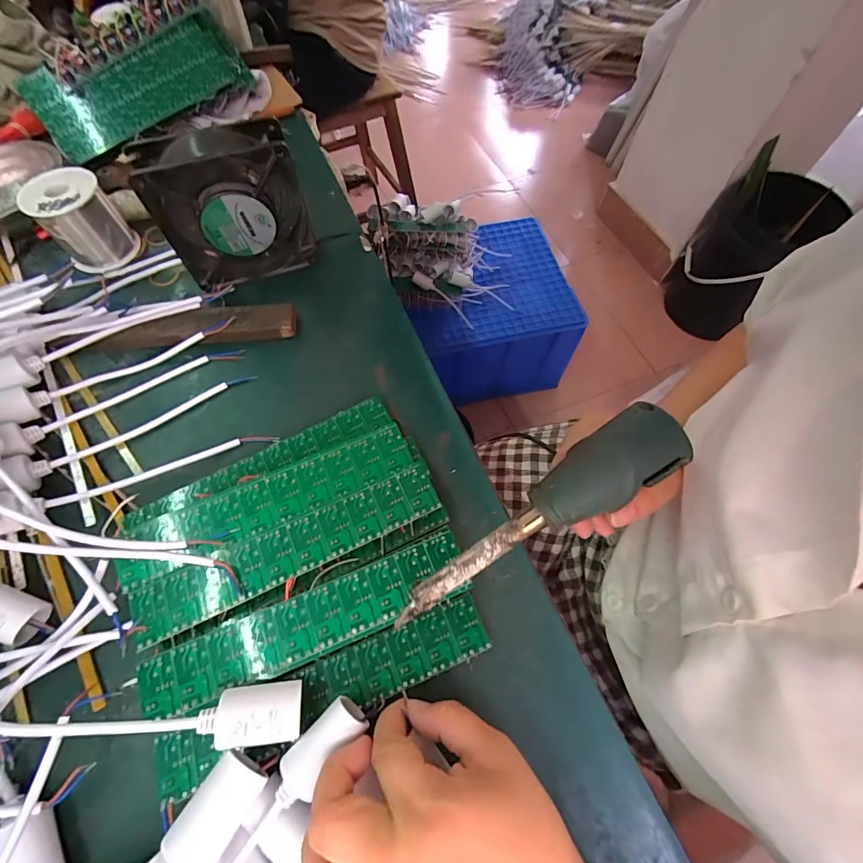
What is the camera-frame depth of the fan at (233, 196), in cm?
36.7
